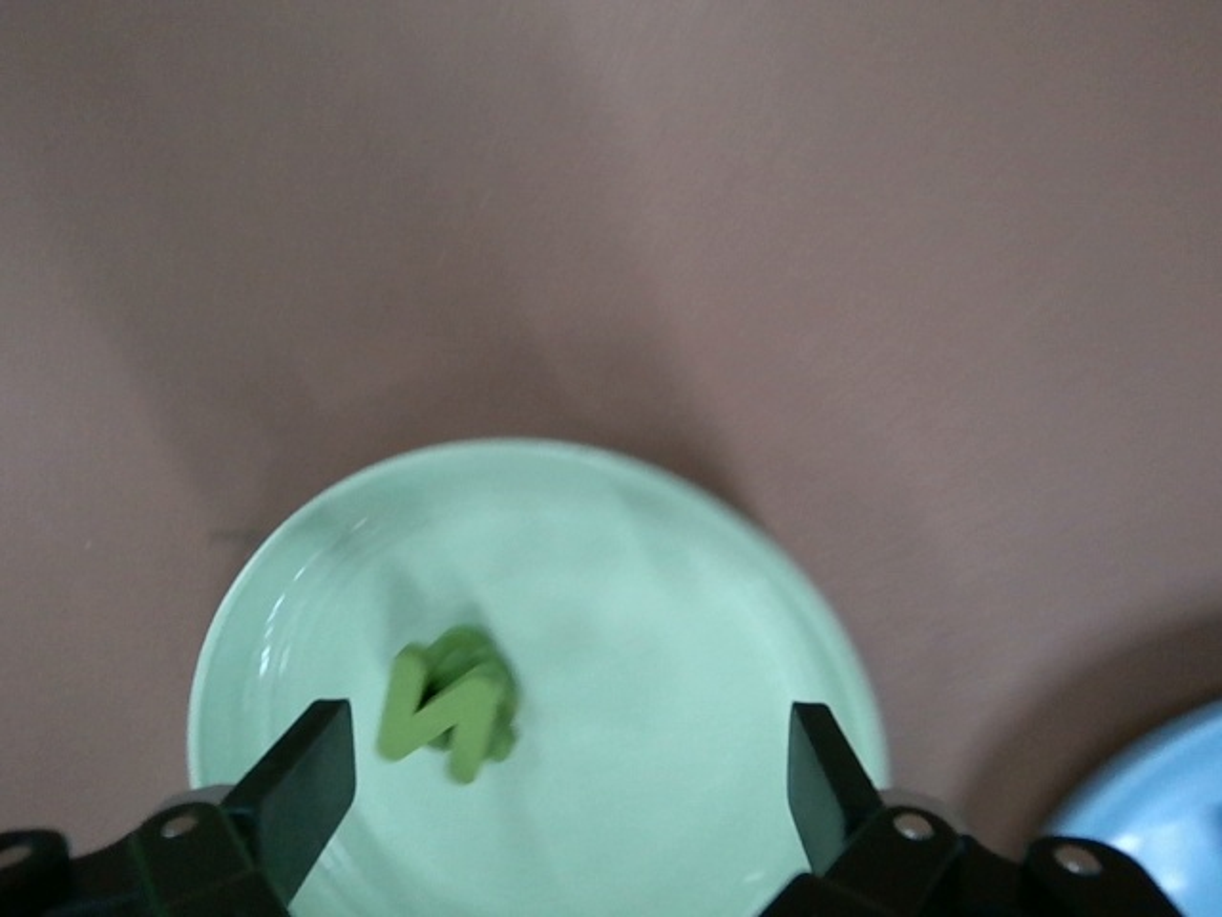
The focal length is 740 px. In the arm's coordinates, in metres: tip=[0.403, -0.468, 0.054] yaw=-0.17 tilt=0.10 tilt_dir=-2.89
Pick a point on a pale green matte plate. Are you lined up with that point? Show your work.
Pale green matte plate: pixel (663, 639)
Going straight down, the gripper lands at: (600, 650)
Error right in the picture ≈ 0.019 m
Error up in the picture ≈ 0.003 m
Picture right, in the arm's axes = (cos(yaw), sin(yaw)) = (cos(-0.17), sin(-0.17)) = (0.986, -0.169)
Picture up, in the arm's axes = (-sin(yaw), cos(yaw)) = (0.169, 0.986)
Move = error right × picture right + error up × picture up = 0.019 × (0.986, -0.169) + 0.003 × (0.169, 0.986) = (0.019, 0.000) m
New position = tip + move = (0.403, -0.468) + (0.019, 0.000) = (0.422, -0.468) m
Distance to move = √(0.019² + 0.000²) = 0.019 m
Lined up (within 0.02 m)? 0.019 < 0.02, so yes
